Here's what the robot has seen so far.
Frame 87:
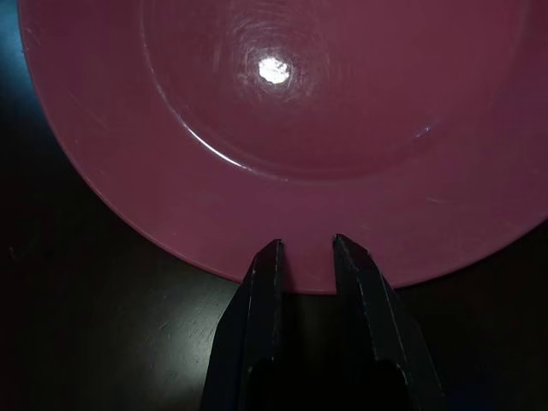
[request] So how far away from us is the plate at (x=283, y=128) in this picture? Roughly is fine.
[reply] It's 124 millimetres away.
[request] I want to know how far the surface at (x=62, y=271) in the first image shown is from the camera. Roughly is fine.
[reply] Somewhere near 127 millimetres.
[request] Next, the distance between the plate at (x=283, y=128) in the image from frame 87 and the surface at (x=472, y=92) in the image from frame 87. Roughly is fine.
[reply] I get 64 millimetres.
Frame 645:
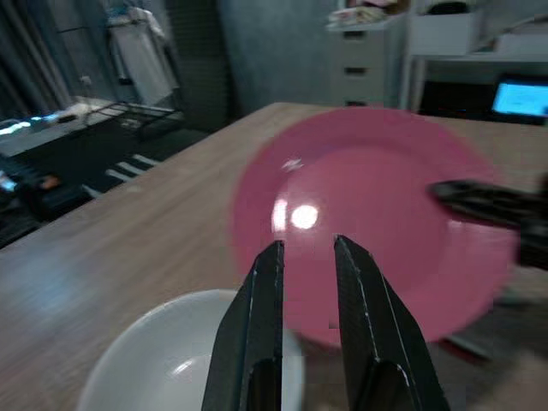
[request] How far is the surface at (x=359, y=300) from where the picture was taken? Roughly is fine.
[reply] Its depth is about 80 millimetres.
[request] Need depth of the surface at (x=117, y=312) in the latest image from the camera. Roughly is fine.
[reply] It's roughly 372 millimetres from the lens.
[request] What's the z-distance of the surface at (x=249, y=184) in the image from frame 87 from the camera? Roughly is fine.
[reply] The depth is 121 millimetres.
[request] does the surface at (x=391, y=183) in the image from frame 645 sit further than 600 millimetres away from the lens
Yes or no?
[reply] no
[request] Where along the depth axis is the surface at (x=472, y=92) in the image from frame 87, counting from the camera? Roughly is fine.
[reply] Somewhere near 119 millimetres.
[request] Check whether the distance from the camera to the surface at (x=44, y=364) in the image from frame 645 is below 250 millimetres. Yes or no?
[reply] no
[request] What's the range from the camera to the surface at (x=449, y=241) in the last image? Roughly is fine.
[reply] It's roughly 267 millimetres from the lens.
